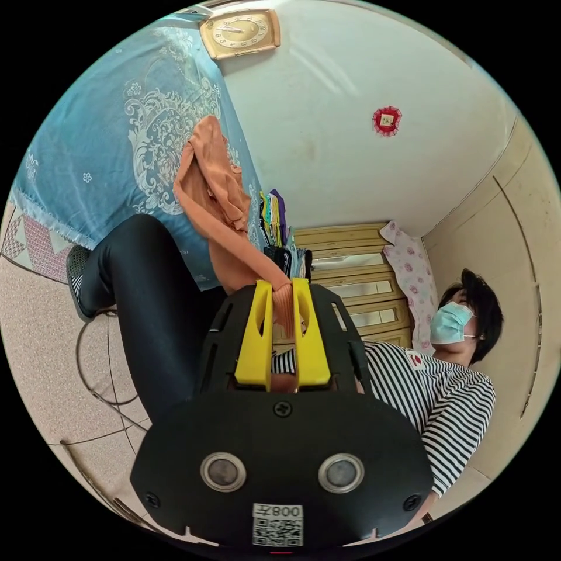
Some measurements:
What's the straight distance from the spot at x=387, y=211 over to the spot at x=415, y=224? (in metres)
0.95 metres.
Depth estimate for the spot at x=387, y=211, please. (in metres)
2.17 metres.
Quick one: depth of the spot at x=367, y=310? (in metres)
2.19 metres.
